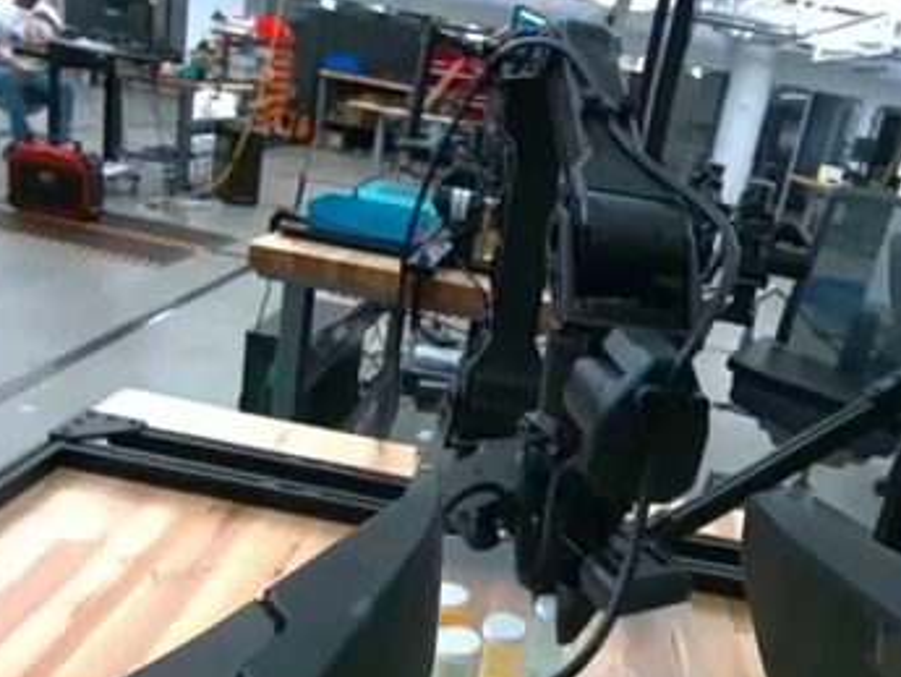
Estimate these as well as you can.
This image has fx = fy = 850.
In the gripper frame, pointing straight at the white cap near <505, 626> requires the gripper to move down.
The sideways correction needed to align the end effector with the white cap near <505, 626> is 2.7 centimeters left.
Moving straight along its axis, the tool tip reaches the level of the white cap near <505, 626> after 34.4 centimeters.
